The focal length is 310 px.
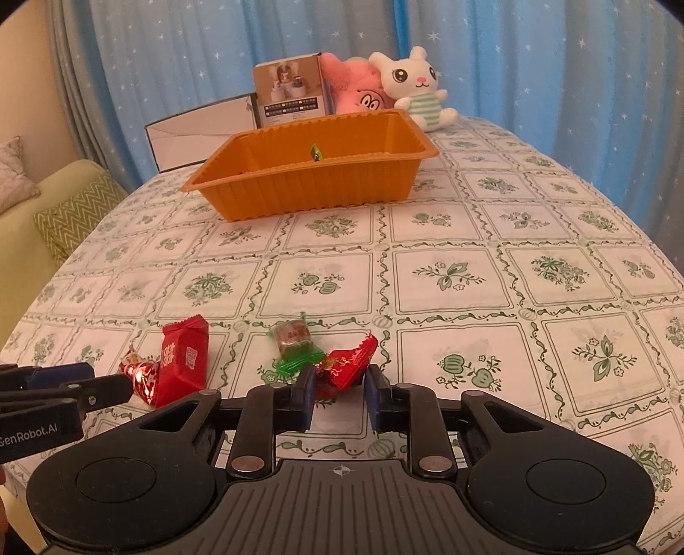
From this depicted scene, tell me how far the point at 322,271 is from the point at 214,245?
137 millimetres

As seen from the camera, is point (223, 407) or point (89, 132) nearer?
point (223, 407)

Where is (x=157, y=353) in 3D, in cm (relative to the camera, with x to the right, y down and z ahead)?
(-14.0, 4.4, 21.2)

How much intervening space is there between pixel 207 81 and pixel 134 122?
47.4cm

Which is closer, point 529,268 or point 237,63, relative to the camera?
point 529,268

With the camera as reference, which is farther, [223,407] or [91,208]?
[91,208]

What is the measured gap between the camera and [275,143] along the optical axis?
1.454 ft

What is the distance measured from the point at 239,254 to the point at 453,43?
0.714 m

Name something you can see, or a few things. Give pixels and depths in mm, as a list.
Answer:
- small red candy (349, 365): 136 mm

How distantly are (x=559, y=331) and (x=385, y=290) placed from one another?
0.420ft

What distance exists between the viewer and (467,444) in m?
0.075

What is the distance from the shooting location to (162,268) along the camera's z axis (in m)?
0.302

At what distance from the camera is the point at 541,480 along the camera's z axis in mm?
45

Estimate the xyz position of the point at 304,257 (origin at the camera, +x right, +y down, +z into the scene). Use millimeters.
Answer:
(-32, -33, 275)

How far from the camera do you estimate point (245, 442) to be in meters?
0.064

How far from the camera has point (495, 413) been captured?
0.076 meters

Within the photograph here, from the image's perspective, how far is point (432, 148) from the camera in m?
0.283

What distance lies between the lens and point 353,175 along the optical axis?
30.0cm
